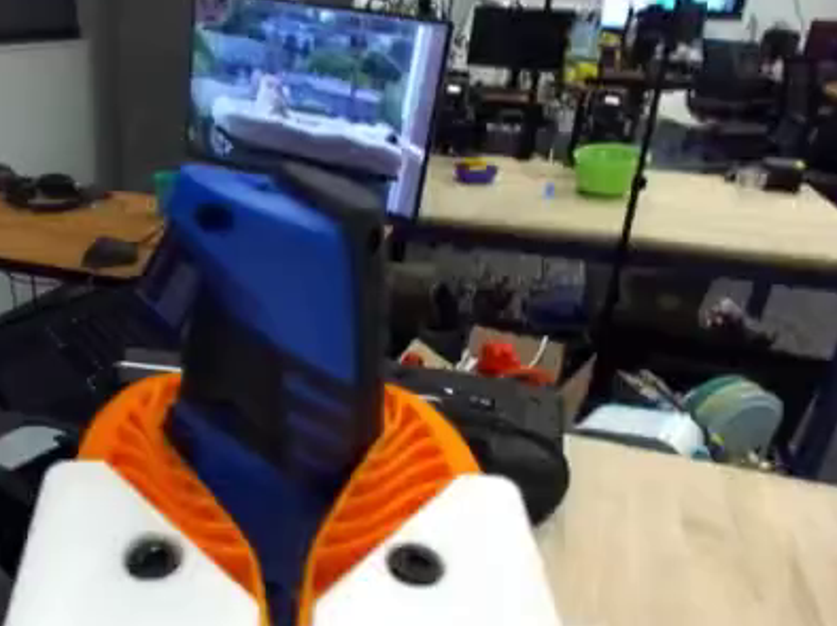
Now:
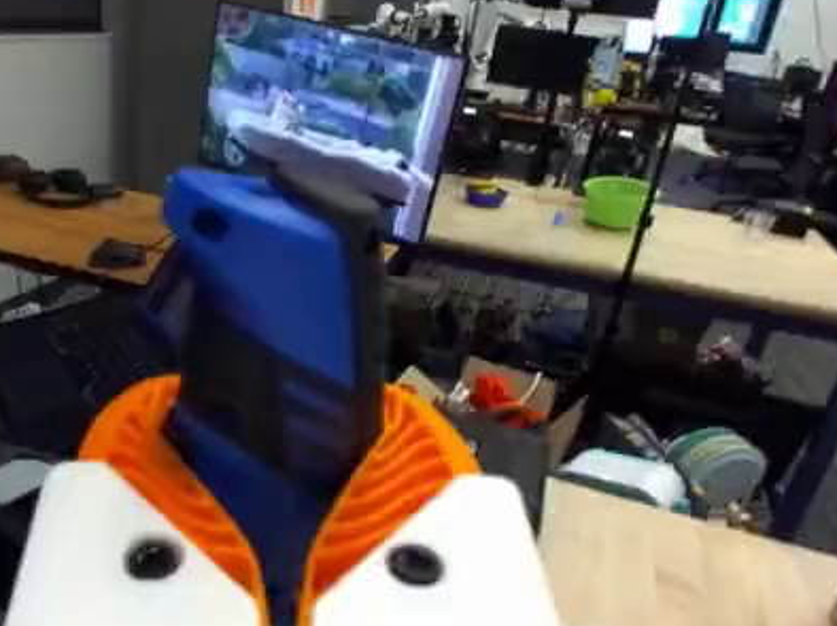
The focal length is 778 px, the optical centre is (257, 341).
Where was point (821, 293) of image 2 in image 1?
[819, 245]
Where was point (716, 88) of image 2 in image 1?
[696, 57]
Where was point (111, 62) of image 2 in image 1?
[91, 66]
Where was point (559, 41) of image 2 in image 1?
[537, 19]
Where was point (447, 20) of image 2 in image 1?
[423, 2]
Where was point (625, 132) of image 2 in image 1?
[611, 99]
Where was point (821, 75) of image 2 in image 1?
[799, 37]
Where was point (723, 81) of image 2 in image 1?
[702, 50]
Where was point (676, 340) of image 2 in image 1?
[677, 306]
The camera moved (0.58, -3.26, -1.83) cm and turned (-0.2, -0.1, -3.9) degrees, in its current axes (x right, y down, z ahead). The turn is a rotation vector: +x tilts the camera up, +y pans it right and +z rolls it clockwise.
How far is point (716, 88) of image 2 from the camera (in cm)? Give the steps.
Same point in image 1: (696, 57)
Lens distortion: small
Without the rotation = (696, 57) rotated by (0.2, 0.1, 3.9) degrees = (717, 84)
Shift in y = 84 - 88 = -4 px, too small to triangulate
Depth by eye: about 630.3 cm
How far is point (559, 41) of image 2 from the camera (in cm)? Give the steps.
Same point in image 1: (537, 19)
Lens distortion: small
Without the rotation = (537, 19) rotated by (0.2, 0.1, 3.9) degrees = (560, 35)
Shift in y = 35 - 41 = -6 px, too small to triangulate
Depth by eye: about 492.6 cm
